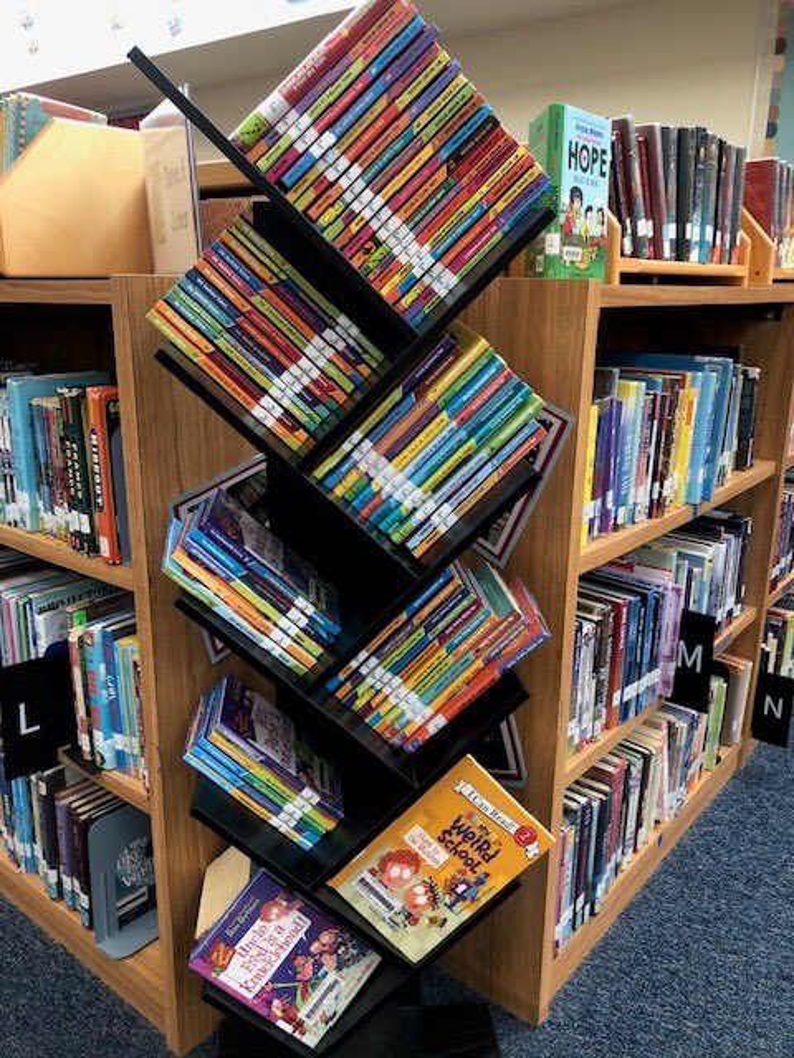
Q: Distance, the book with blue cover located at (285, 959) to the teal book located at (573, 192)? Answer in centimeters. Digits only.
A: 100
Q: Which would the camera see as farther away: the spot at (717, 164) or the spot at (578, 409)?
A: spot at (717, 164)
Q: Now find how far the spot at (430, 285) is from the spot at (717, 164). Answer in centimeters. Digits only.
A: 80
Q: Distance of the book with blue cover located at (285, 959) from the lens? Answer in centimeters. Digits only.
A: 154
Q: Tell me the distance from the viewpoint to the teal book located at (573, 192). Answer in centimeters. Digits only.
A: 152
Q: Work out how far the spot at (204, 590) is from the camera's viewpoint. Answer in centimeters. Digits only.
A: 139
